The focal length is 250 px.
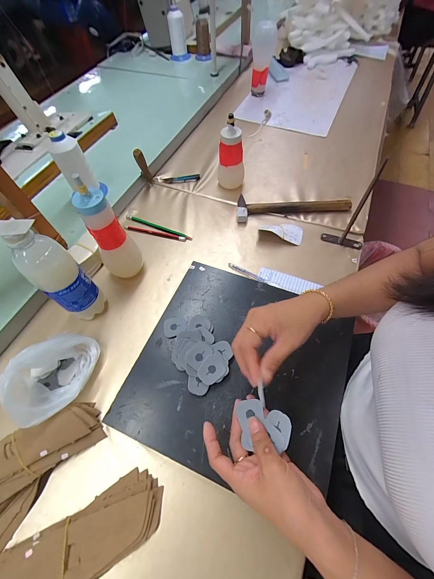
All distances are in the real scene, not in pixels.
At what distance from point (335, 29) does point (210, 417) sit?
4.565 feet

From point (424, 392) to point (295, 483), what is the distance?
0.143 meters

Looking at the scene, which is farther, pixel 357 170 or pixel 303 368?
pixel 357 170

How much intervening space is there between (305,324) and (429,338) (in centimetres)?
11.2

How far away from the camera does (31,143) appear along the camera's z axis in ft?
2.155

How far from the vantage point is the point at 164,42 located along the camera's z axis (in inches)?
37.86

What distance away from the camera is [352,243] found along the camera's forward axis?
51.8cm

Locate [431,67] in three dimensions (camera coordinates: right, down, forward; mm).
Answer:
(1534, -1581, 1795)

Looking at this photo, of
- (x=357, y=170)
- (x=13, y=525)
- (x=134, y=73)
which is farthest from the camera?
(x=134, y=73)

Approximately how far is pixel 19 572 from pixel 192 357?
0.298 m

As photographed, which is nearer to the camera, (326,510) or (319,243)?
(326,510)

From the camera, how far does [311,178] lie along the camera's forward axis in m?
0.645

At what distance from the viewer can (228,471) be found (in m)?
0.270

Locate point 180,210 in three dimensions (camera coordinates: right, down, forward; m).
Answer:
(-0.086, -0.183, 0.587)

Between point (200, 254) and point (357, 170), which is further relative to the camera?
point (357, 170)

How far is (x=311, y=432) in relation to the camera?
13.30 inches

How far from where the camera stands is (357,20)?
1.028 metres

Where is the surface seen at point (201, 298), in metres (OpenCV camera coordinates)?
(-0.027, 0.016, 0.447)

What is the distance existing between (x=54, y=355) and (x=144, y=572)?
0.948ft

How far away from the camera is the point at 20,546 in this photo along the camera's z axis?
296 mm

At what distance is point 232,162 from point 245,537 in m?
0.646

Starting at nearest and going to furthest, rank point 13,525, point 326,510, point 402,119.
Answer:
point 326,510, point 13,525, point 402,119

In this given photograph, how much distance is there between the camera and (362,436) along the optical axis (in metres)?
0.303
